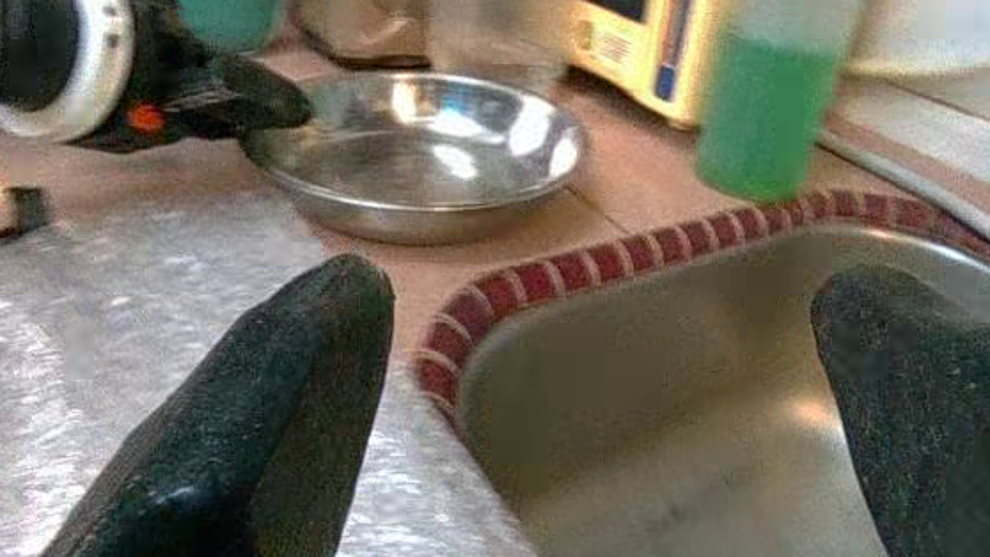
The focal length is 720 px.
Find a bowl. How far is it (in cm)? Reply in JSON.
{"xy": [416, 158], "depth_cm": 36.3}
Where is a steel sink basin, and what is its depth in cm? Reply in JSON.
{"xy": [667, 430], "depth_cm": 39.8}
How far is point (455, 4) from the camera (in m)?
0.446
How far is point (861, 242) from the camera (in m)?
0.398
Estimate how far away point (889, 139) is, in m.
0.483
